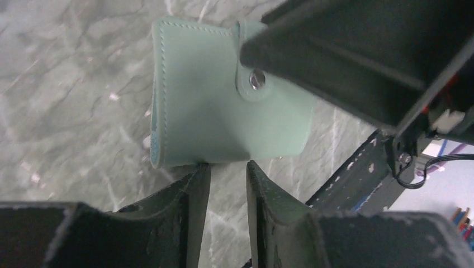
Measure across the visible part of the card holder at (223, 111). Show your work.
Physical size ≈ 7.6 cm
Edge pixels: (232, 161), (234, 24)
Apparent size = √((234 - 232)² + (161 - 24)²) = 137 px
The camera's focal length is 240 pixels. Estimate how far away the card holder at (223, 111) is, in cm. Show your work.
Depth = focal length × physical size / apparent size = 240 × 7.6 / 137 = 13.3 cm
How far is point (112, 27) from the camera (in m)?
0.108
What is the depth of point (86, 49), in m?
0.105
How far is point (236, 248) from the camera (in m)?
0.187
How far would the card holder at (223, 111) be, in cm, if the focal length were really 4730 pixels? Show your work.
Depth = focal length × physical size / apparent size = 4730 × 7.6 / 137 = 262.4 cm
